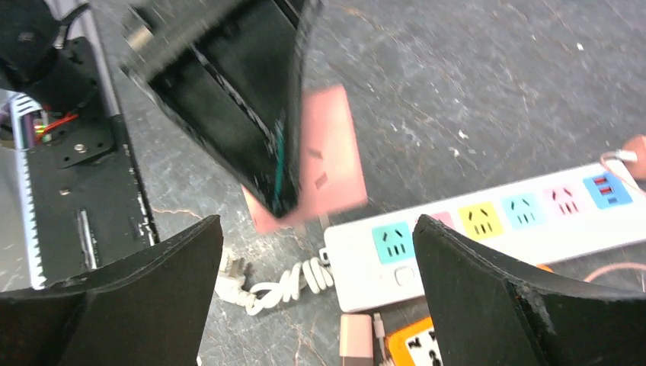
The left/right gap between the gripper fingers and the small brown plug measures 325 millimeters to the right.
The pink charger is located 22 millimeters from the end effector's fingertips.
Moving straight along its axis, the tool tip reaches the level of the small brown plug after 162 millimeters.
